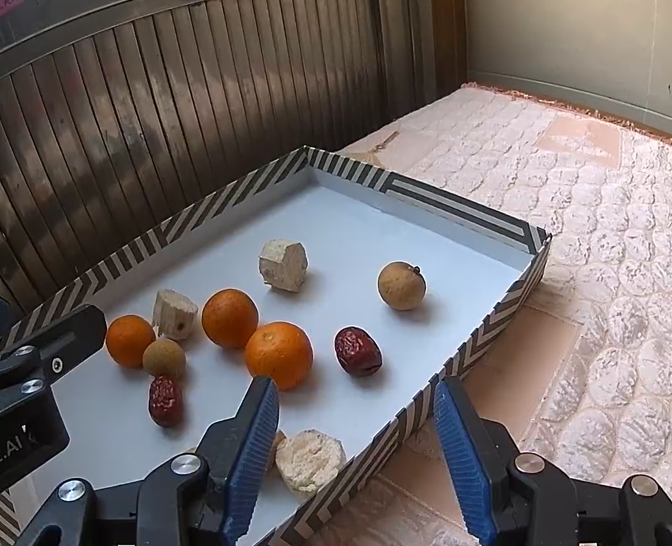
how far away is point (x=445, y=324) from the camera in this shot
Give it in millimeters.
215
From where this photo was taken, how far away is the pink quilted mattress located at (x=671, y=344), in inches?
6.9
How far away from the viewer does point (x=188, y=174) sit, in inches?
16.4
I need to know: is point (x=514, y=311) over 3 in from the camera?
Yes.
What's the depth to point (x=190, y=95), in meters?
0.381
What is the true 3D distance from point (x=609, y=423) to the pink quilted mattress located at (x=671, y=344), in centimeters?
7.9
